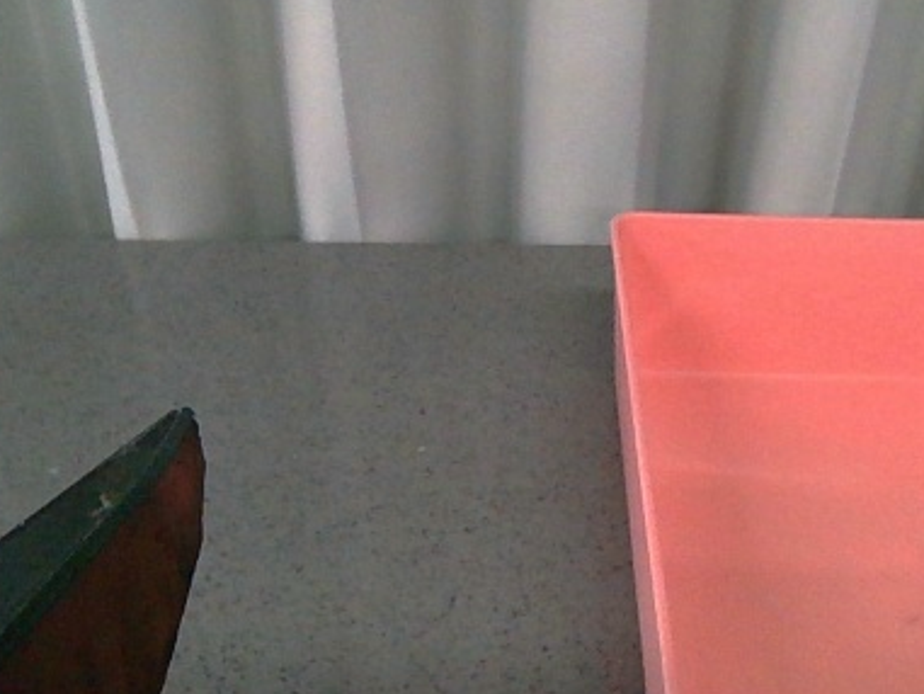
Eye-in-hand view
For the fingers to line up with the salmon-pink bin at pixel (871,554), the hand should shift 0.16 m right.
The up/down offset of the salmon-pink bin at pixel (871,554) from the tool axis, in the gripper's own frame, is 0.29 m down.
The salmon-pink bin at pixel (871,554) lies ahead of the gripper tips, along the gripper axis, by 0.24 m.
